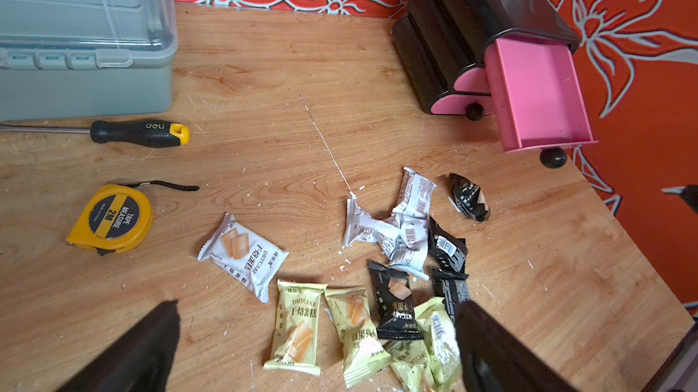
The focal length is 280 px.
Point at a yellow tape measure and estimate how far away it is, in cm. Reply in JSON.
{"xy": [113, 224], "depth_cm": 26.9}
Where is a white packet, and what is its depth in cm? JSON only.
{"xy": [249, 257], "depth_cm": 29.5}
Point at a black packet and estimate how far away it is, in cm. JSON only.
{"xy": [397, 326], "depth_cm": 30.0}
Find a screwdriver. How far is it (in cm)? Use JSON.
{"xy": [158, 134], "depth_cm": 32.1}
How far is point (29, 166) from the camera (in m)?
0.286
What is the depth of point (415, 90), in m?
0.542
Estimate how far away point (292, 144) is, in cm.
39.9
